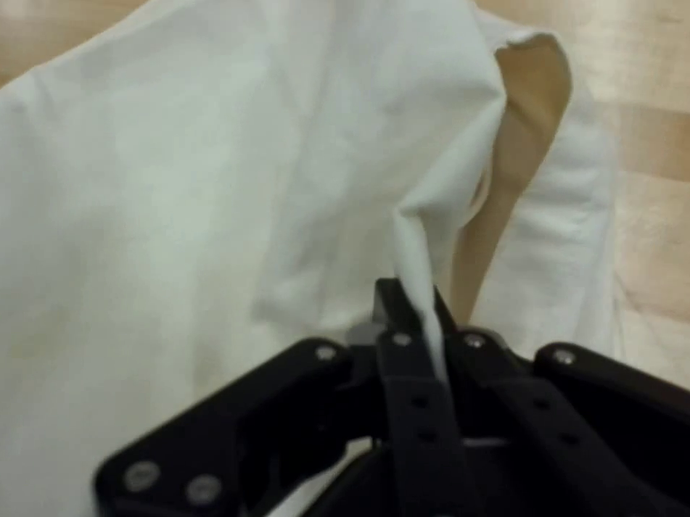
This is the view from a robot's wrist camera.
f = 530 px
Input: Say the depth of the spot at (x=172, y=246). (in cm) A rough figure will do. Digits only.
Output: 22
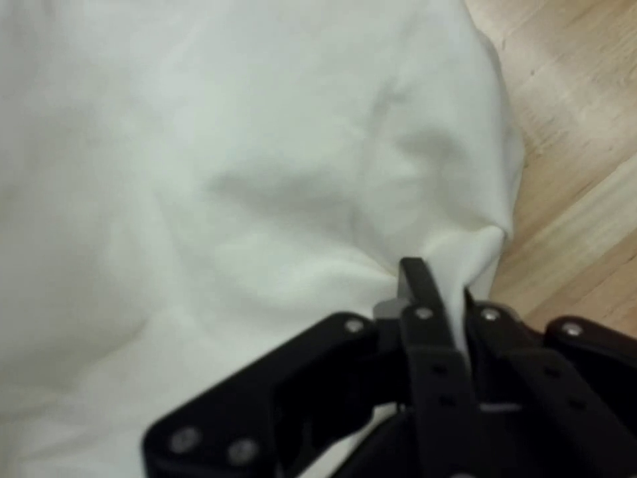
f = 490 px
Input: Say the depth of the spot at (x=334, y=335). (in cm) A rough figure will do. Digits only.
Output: 11
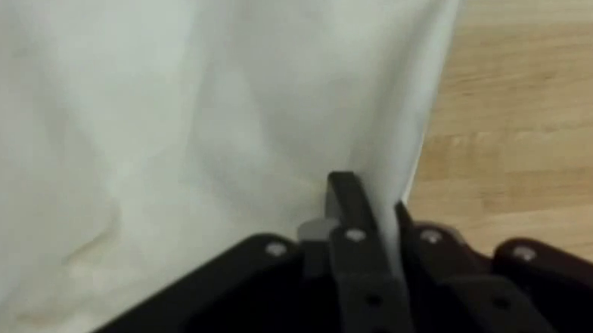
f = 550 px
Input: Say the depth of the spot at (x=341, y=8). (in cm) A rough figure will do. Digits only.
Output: 19
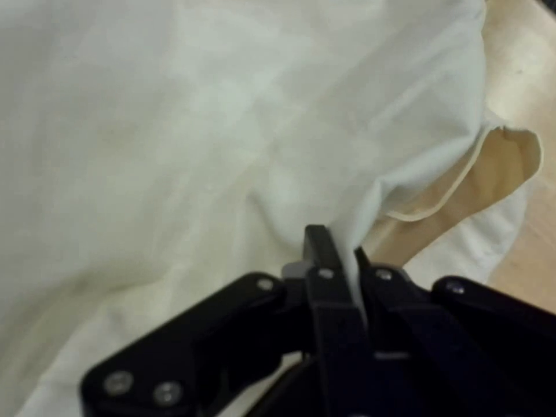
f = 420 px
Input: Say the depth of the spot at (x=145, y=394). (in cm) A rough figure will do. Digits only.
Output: 8
